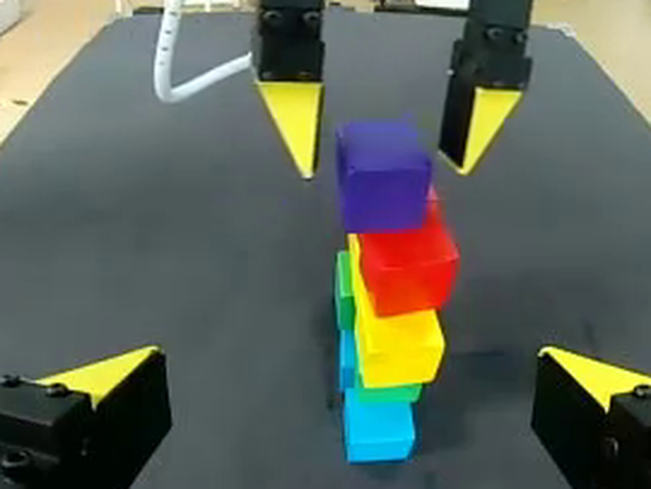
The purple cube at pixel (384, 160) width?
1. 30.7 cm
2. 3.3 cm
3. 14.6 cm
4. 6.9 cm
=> 2. 3.3 cm
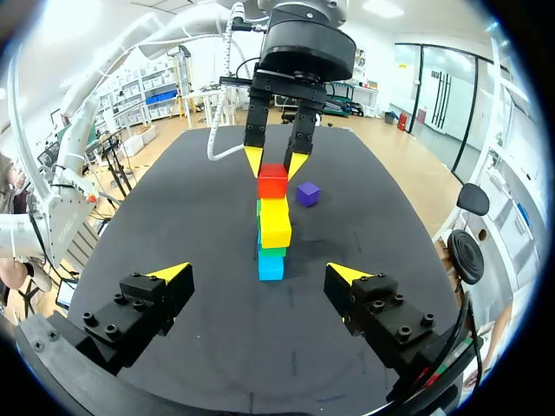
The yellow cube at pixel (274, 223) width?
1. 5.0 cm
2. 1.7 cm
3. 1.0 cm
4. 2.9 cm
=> 4. 2.9 cm
